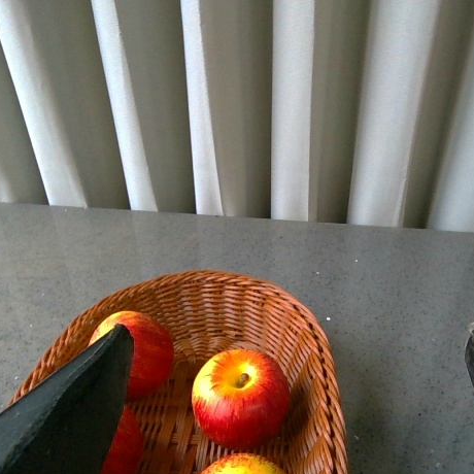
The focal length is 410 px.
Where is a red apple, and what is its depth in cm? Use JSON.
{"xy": [241, 394], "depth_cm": 28.6}
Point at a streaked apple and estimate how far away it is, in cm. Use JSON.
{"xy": [239, 473], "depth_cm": 22.8}
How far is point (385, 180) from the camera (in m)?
0.628
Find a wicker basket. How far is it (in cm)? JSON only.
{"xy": [213, 311], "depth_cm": 43.3}
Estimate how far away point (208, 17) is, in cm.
52.7
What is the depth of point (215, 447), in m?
0.323
